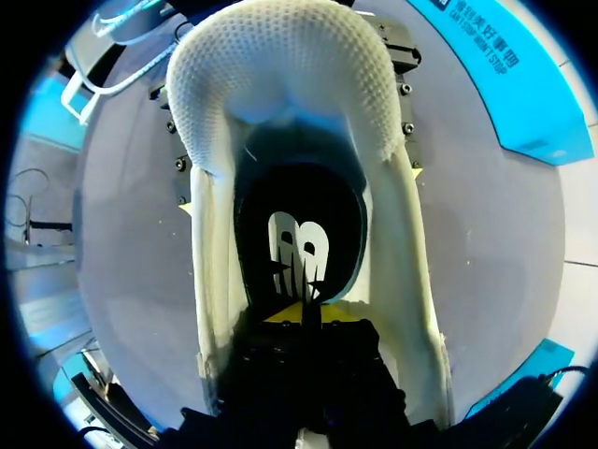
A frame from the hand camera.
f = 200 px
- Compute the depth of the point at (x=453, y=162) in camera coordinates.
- ~0.135 m.
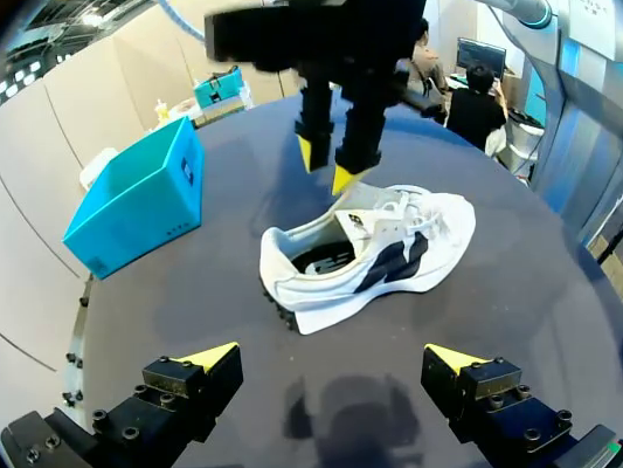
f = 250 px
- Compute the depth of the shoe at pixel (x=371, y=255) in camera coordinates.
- ~0.218 m.
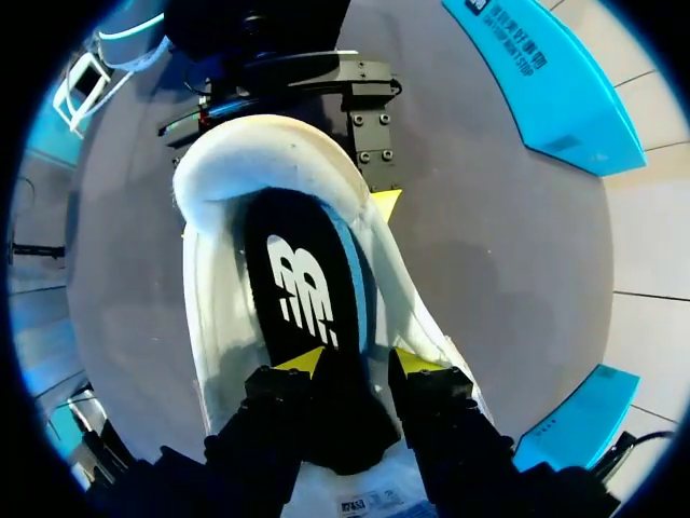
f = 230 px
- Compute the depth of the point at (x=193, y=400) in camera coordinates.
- ~0.140 m.
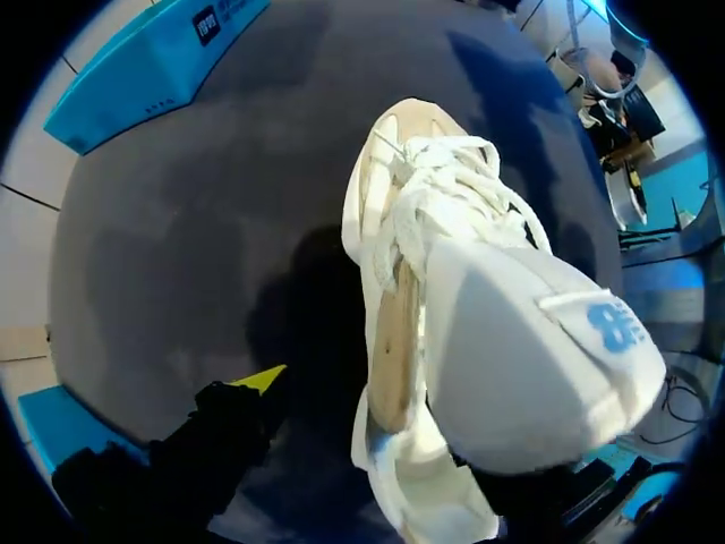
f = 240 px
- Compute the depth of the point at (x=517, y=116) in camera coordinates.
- ~0.209 m.
